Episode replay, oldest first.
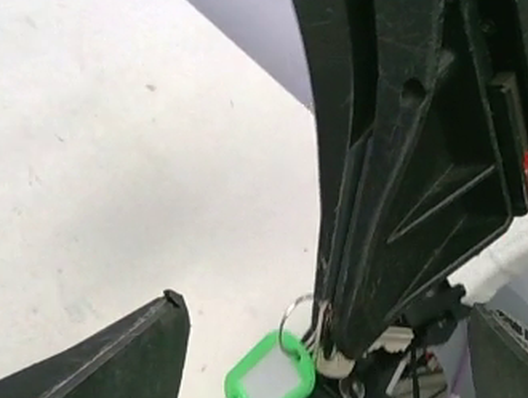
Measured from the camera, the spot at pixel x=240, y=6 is 912 millimetres away.
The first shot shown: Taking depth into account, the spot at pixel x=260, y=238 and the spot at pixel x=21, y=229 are 239 millimetres apart.
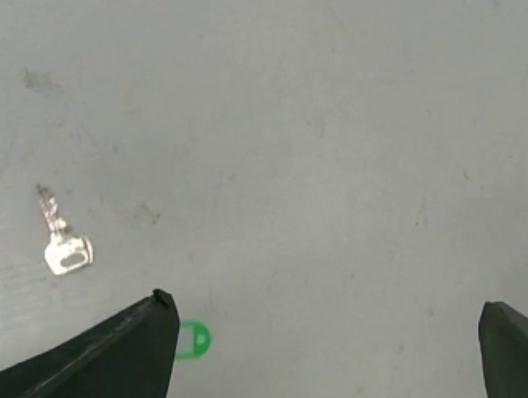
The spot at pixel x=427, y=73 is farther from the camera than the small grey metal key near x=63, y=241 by 124 millimetres.
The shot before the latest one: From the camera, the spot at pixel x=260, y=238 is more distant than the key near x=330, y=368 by 512 millimetres.
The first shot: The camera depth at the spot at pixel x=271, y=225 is 717 millimetres.
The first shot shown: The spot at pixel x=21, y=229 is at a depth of 576 millimetres.
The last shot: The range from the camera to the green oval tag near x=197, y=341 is 395 millimetres.
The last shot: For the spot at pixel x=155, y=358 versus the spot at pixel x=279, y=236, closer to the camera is the spot at pixel x=155, y=358.
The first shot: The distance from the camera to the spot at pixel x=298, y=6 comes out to 204 millimetres.
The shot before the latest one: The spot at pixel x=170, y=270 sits 619 millimetres from the camera.
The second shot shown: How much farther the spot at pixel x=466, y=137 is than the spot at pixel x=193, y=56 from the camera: 73 millimetres.
